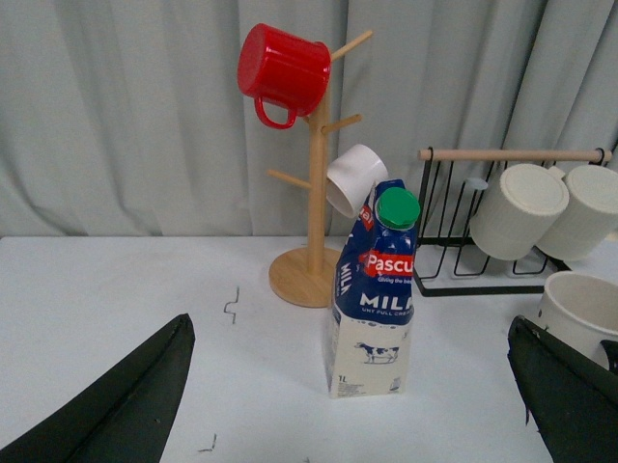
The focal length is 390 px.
Prompt: Estimate the camera's range to the milk at (374, 300). (in meters)
Response: 0.285 metres

Prompt: The spot at pixel (87, 334) — depth in meters?
Response: 0.443 metres

Prompt: In this picture, how far from the camera is the spot at pixel (291, 393) in meters?
Response: 0.379 metres

Prompt: Who is nearer to the camera, the spot at pixel (291, 277) or the spot at pixel (311, 408)?
Response: the spot at pixel (311, 408)

Prompt: Which has the larger depth value, the spot at pixel (546, 354) or the spot at pixel (218, 140)?
Response: the spot at pixel (218, 140)

